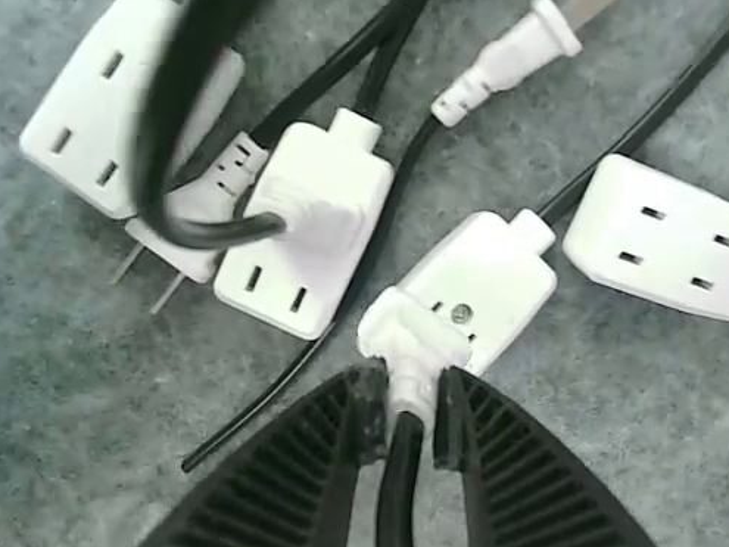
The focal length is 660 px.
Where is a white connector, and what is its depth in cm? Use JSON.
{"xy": [466, 285], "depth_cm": 16.8}
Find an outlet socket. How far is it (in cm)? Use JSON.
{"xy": [670, 239], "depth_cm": 16.3}
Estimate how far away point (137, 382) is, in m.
0.19
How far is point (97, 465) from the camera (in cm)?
19.4
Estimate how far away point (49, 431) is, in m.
0.19
